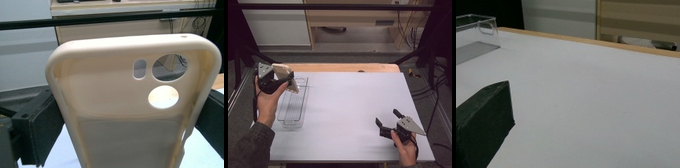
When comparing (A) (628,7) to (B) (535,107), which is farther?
(A) (628,7)

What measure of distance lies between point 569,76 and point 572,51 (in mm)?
121

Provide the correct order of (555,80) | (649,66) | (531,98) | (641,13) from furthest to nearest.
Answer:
1. (641,13)
2. (649,66)
3. (555,80)
4. (531,98)

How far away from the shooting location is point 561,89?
305 mm

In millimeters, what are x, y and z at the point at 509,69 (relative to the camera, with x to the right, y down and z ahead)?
(-112, -28, 376)

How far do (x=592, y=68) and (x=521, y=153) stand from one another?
0.21m

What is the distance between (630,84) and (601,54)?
0.13 m

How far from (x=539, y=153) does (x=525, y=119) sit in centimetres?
5.9

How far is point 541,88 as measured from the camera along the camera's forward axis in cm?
31.0

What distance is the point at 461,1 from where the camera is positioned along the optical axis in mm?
1116

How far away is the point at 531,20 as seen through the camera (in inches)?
71.91

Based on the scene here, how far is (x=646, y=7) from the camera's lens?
50.92 inches

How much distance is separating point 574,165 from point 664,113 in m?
0.14

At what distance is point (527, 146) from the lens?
212 millimetres

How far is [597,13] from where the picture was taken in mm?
1487

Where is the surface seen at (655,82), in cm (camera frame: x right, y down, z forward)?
(14.7, -0.2, 30.4)

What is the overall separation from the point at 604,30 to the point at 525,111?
142.5 cm

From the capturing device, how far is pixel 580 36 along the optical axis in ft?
5.39

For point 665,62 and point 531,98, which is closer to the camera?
point 531,98

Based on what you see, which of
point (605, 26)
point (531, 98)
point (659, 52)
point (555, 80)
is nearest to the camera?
point (531, 98)

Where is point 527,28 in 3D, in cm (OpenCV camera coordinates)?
(-40.4, -56.2, 189.8)

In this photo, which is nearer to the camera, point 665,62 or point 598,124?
point 598,124

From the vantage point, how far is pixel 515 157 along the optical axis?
20.0cm
